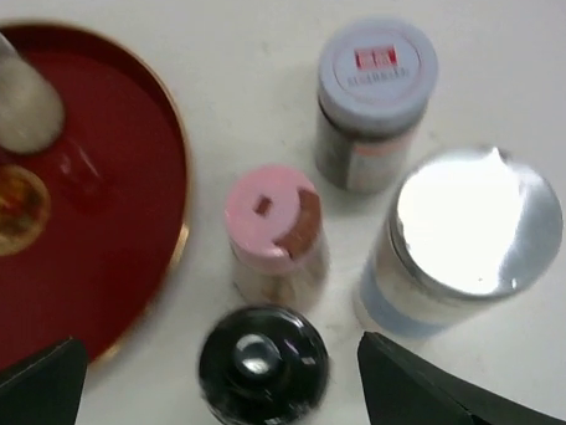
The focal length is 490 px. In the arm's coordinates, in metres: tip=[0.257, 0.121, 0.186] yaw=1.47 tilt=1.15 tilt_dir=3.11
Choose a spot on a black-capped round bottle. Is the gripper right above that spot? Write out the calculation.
Black-capped round bottle: at (263, 361)
Going straight down, the gripper lands at: (241, 363)
Error right in the image ≈ 0.009 m
Error up in the image ≈ 0.000 m
Image right, in the arm's axes = (cos(yaw), sin(yaw)) = (cos(1.47), sin(1.47)) = (0.101, 0.995)
Image up, in the arm's axes = (-sin(yaw), cos(yaw)) = (-0.995, 0.101)
Move = error right × image right + error up × image up = 0.009 × (0.101, 0.995) + 0.000 × (-0.995, 0.101) = (0.001, 0.009) m
Goal = tip + move = (0.257, 0.121) + (0.001, 0.009) = (0.258, 0.130) m
Length of the move = √(0.001² + 0.009²) = 0.009 m
Lined up (within 0.02 m)? 0.009 < 0.02, so yes
